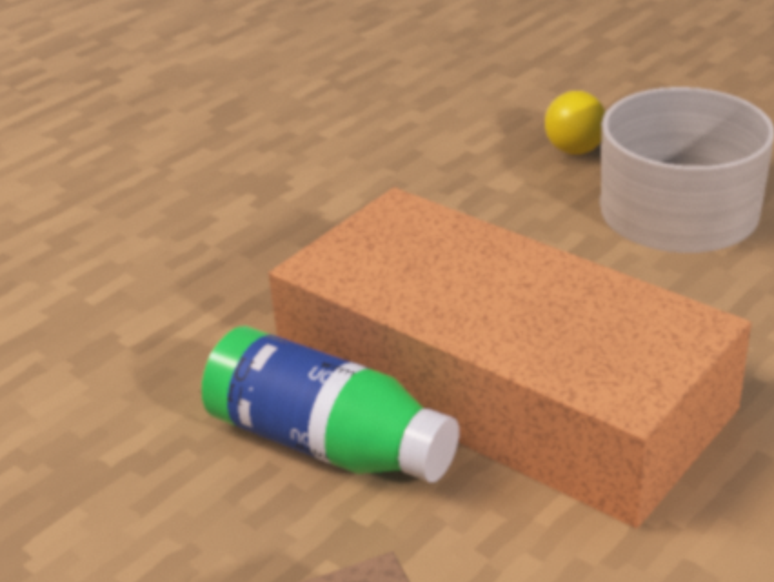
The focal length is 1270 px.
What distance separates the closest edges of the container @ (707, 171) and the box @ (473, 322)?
approx. 9.7 centimeters

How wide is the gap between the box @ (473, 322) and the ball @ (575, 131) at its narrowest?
approx. 15.0 centimeters

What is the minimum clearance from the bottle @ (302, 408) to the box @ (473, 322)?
approx. 0.9 centimeters

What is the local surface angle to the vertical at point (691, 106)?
approx. 1 degree

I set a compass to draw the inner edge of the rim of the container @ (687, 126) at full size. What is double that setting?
approx. 9.2 centimeters

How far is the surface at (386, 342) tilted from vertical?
approx. 0 degrees

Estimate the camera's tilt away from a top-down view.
approx. 55 degrees

